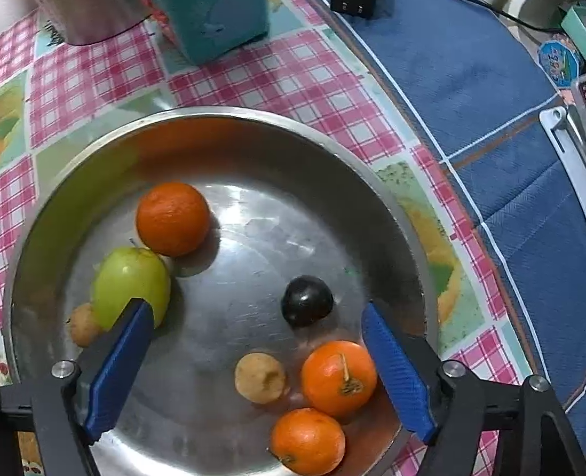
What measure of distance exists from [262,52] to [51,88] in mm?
187

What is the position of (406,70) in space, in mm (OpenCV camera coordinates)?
(90, -124, 215)

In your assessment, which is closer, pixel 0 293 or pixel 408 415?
pixel 408 415

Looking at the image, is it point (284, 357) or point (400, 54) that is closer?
point (284, 357)

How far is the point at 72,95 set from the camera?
0.666ft

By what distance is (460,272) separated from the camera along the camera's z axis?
0.596 feet

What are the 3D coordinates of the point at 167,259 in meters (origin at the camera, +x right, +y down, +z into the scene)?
(-0.072, 0.013, 0.178)

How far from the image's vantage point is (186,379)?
0.538 feet

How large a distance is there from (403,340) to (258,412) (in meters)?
0.110

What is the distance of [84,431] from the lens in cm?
5.2

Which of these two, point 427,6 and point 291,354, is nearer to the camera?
point 291,354

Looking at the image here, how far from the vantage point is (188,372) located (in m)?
0.165

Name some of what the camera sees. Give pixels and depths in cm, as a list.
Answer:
- oranges [336, 378]: 13.8 cm

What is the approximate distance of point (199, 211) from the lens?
157mm

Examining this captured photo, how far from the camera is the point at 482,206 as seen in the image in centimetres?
19.2

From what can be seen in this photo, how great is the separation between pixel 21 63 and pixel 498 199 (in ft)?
1.472

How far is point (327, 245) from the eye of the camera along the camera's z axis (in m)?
0.181

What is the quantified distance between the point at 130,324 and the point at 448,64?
0.276 meters
